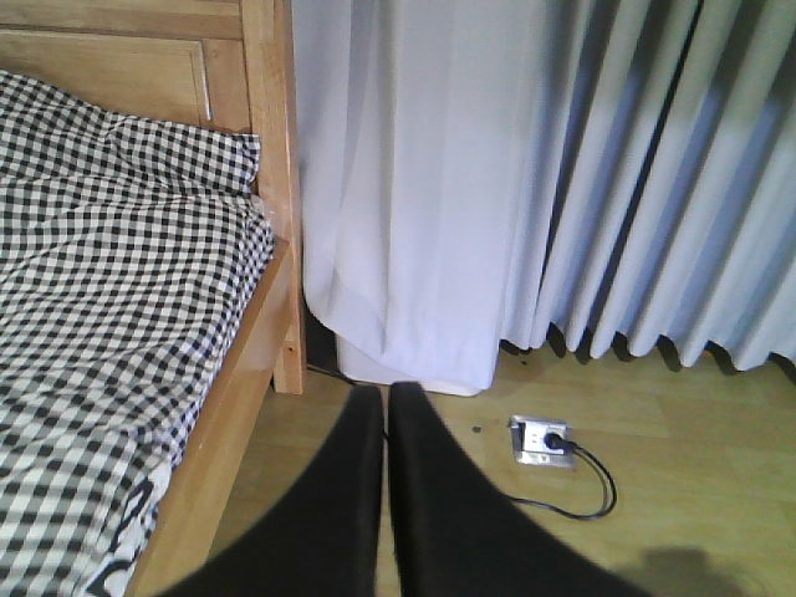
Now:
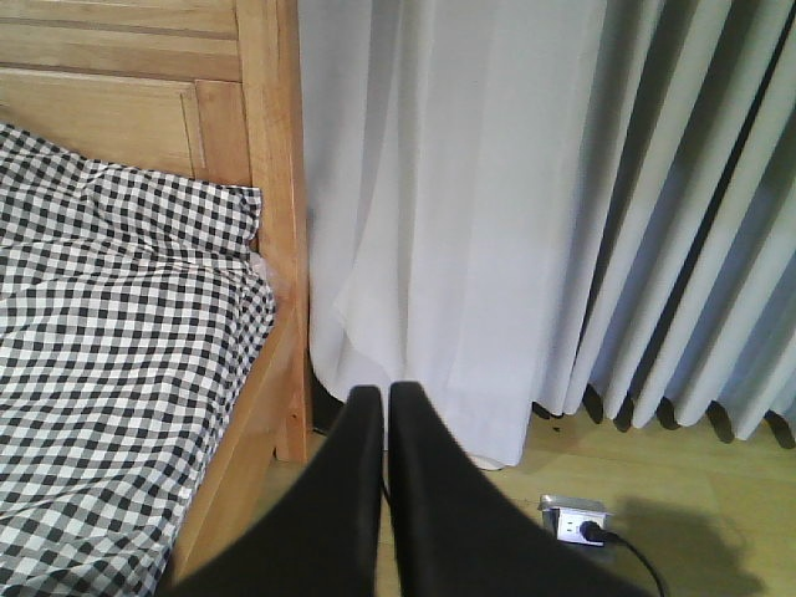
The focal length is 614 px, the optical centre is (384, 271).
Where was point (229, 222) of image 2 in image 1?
[233, 164]
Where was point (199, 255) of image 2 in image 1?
[208, 192]
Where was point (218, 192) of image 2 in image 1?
[222, 138]
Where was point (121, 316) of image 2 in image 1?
[147, 234]
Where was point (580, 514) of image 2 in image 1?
[543, 426]
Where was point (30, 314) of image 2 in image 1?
[70, 232]
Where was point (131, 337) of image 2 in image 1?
[157, 250]
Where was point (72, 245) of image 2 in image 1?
[101, 179]
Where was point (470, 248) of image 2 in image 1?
[443, 190]
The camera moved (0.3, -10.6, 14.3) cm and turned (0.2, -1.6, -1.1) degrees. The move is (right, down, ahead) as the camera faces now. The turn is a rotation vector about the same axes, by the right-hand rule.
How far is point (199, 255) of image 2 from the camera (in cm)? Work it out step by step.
Same point in image 1: (208, 192)
Lens distortion: small
Without the rotation = (208, 192) rotated by (-0.2, 1.6, 1.1) degrees = (228, 192)
Parallax in y = 192 - 255 = -63 px
Pixels from centre = 192 - 271 = -79 px
Depth = (focal length · move down - pixels from centre · move ahead) / parallax = (614 · (-10.6) - (-79) · 14.3) / (-63) = (-6508.4 - (-1129.7)) / (-63) = -5378.7 / (-63) = 85.4 cm
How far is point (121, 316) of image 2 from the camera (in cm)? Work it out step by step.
Same point in image 1: (147, 234)
Lens distortion: small
Without the rotation = (147, 234) rotated by (-0.2, 1.6, 1.1) degrees = (167, 232)
Parallax in y = 232 - 316 = -84 px
Pixels from centre = 232 - 271 = -39 px
Depth = (focal length · move down - pixels from centre · move ahead) / parallax = (614 · (-10.6) - (-39) · 14.3) / (-84) = (-6508.4 - (-557.7)) / (-84) = -5950.7 / (-84) = 70.8 cm
